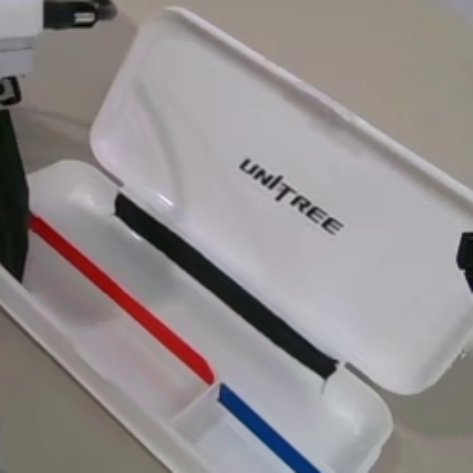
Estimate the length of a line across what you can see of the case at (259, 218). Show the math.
True size ≈ 15.3 cm
Opposite edges: (109, 409), (347, 109)
Size in the image = sqrt((347 - 109)^2 + (409 - 109)^2) = 383 px
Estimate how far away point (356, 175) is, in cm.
31.2
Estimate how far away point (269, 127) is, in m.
0.329
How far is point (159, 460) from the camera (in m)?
0.281
